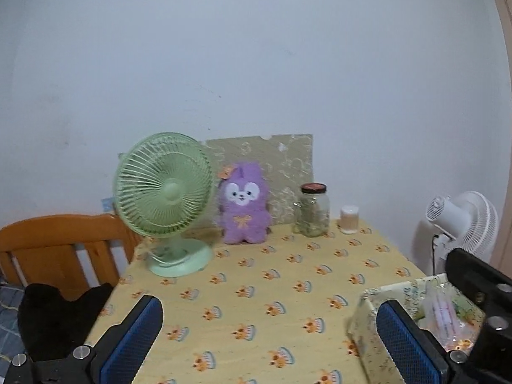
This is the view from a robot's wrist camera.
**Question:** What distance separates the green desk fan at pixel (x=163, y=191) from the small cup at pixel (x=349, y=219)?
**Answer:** Looks like 0.508 m.

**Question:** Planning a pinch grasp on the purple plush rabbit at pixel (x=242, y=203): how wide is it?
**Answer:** Close to 0.134 m.

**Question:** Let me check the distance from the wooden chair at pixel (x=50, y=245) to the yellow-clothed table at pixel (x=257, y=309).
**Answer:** Close to 0.823 m.

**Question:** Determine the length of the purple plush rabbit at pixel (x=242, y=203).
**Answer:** 0.226 m end to end.

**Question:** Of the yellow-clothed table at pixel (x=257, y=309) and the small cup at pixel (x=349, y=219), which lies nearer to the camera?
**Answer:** Looks like the yellow-clothed table.

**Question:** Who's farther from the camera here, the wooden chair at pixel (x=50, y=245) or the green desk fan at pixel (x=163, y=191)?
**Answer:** It would be the wooden chair.

